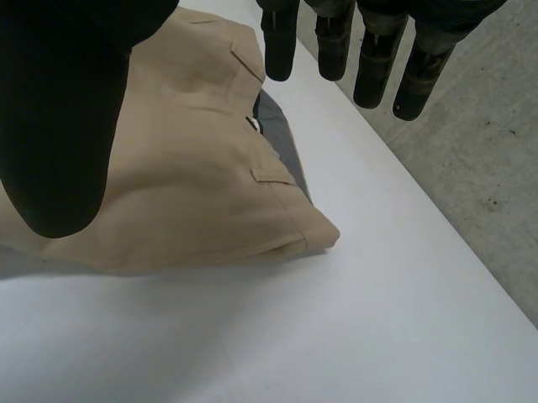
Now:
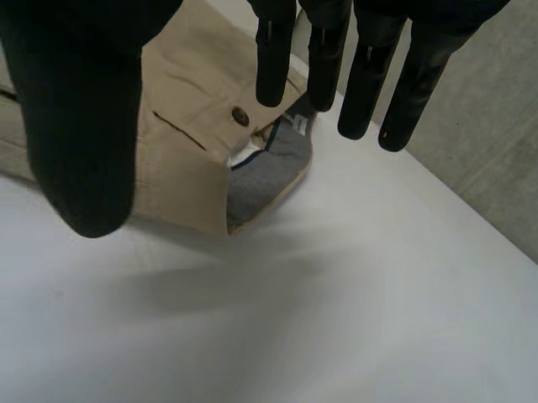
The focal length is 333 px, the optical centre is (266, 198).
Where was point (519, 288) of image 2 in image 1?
[407, 211]
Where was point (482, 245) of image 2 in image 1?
[389, 180]
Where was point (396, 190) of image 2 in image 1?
[330, 132]
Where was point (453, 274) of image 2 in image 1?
[355, 193]
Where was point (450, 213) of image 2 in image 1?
[372, 156]
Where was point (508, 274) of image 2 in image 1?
[402, 202]
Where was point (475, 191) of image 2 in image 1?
[399, 141]
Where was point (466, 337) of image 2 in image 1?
[348, 227]
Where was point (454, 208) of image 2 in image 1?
[377, 153]
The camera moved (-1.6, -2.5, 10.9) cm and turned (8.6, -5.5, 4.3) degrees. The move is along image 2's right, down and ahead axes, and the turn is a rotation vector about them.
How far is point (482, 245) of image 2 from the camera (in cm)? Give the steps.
In image 1: (389, 180)
Lens distortion: small
Corrected for the turn = (389, 180) rotated by (-8.6, 5.5, -4.3) degrees = (427, 220)
Disparity in x = 427 − 482 = -55 px
Pixels from centre = 427 − 266 = 161 px
Depth = (focal length × move right − pixels from centre × move ahead) / disparity = (333 × (-1.6) − 161 × 10.9) / (-55) = (-532.8 − 1754.9) / (-55) = -2287.7 / (-55) = 41.6 cm
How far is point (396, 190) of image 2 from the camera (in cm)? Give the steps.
In image 1: (330, 132)
Lens distortion: small
Corrected for the turn = (330, 132) rotated by (-8.6, 5.5, -4.3) degrees = (359, 176)
Disparity in x = 359 − 396 = -37 px
Pixels from centre = 359 − 266 = 93 px
Depth = (focal length × move right − pixels from centre × move ahead) / disparity = (333 × (-1.6) − 93 × 10.9) / (-37) = (-532.8 − 1013.7) / (-37) = -1546.5 / (-37) = 41.8 cm
